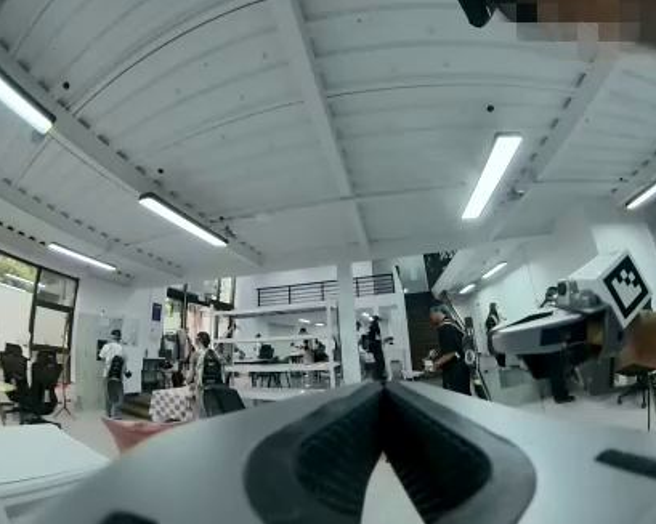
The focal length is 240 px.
1. What's the depth of the surface at 225,262 in this frame? Round it.
Maybe 4.2 m.
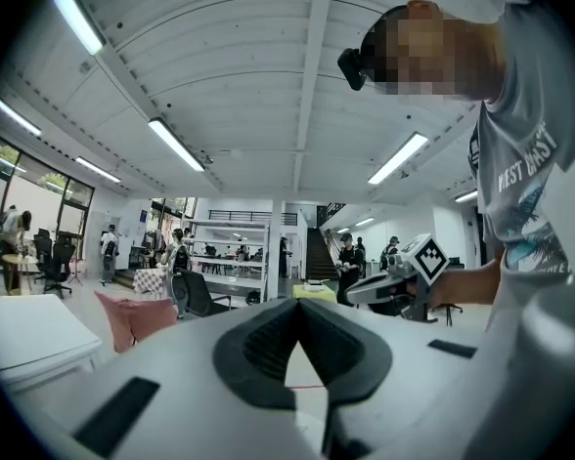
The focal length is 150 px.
2. What's the depth of the surface at 337,107 in this frame? Round it.
Maybe 1.2 m.
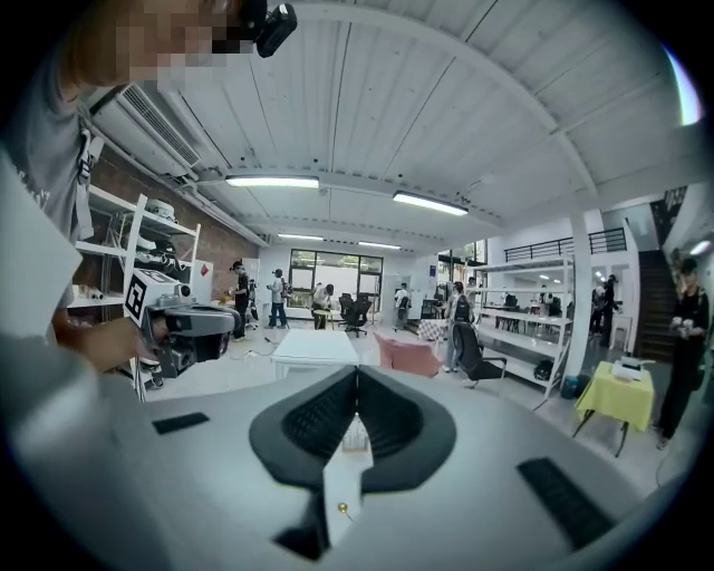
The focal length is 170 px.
3. What's the depth of the surface at 238,254 in this frame? Round it.
Maybe 3.5 m.
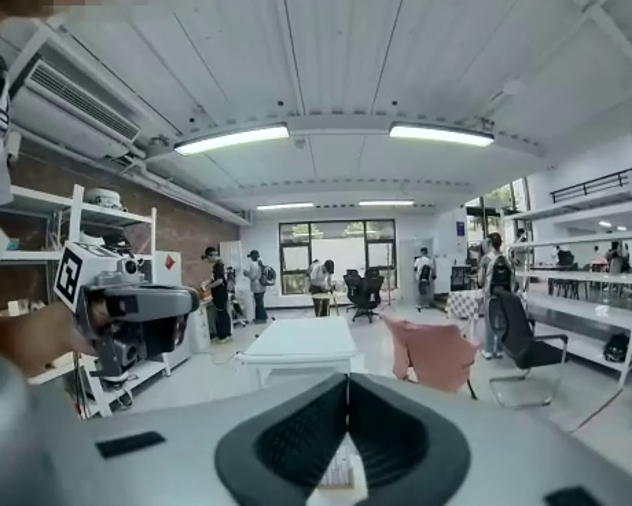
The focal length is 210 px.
4. What's the depth of the surface at 215,123 in this frame? Round it.
Maybe 1.9 m.
